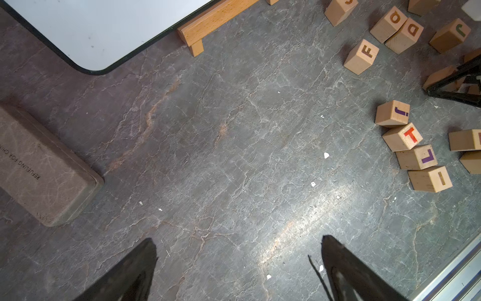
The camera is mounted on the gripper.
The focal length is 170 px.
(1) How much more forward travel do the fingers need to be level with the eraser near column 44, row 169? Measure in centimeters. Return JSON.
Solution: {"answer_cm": 11.3}
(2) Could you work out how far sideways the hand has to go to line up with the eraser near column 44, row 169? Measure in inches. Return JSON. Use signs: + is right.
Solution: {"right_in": -9.4}
